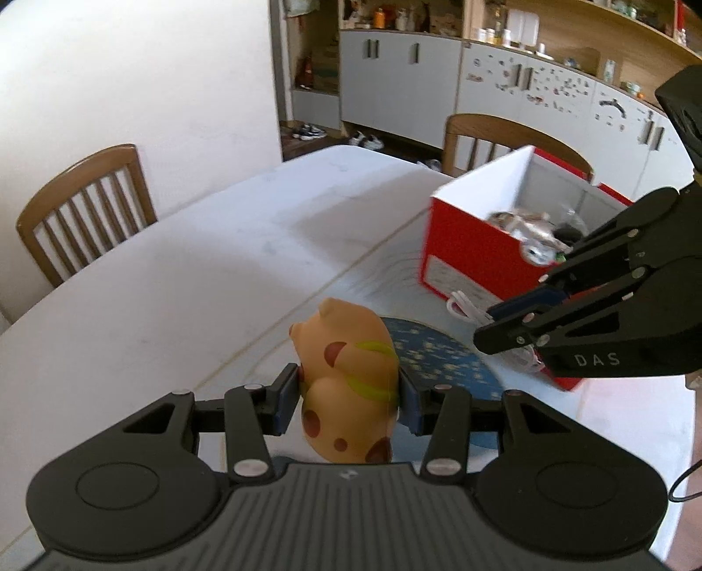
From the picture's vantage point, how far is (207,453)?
0.587ft

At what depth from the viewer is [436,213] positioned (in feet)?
0.722

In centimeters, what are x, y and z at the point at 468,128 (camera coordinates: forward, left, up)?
(52.3, -29.7, 41.8)

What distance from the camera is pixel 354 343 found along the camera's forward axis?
0.396 feet

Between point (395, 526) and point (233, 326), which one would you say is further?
point (233, 326)

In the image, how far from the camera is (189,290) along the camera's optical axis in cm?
29.0

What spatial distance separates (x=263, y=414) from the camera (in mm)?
88

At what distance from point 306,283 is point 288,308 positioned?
0.118 ft

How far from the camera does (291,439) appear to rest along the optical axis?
20.0cm

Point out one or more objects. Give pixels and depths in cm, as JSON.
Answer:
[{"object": "pale marble-look table", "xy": [176, 281], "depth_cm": 29.8}, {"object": "red-and-white cardboard box", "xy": [472, 237], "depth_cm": 20.6}]

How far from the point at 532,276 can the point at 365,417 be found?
0.561 ft

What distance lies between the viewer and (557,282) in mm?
161

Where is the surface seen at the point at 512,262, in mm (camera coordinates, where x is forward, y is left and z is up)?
(190, -133, 30)

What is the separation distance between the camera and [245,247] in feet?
1.070

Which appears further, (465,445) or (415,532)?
(465,445)

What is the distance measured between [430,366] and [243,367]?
0.538 feet

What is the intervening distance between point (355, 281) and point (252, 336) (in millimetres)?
119

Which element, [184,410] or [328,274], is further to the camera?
[328,274]
